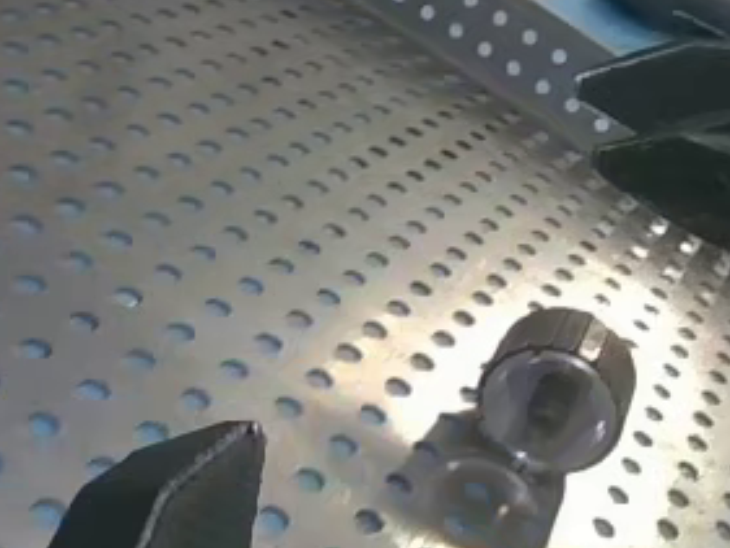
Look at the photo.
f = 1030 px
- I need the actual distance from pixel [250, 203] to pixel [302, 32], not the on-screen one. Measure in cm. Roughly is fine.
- Roughly 13 cm in a straight line.
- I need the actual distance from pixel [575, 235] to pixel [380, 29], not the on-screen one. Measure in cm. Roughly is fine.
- Roughly 14 cm in a straight line.
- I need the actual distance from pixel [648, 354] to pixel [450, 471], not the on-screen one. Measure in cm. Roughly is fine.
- Roughly 11 cm in a straight line.
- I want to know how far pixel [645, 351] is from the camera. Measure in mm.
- Around 307 mm.
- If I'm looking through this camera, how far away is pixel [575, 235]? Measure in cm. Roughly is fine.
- Looks like 35 cm.
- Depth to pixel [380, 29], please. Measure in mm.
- Roughly 432 mm from the viewpoint.
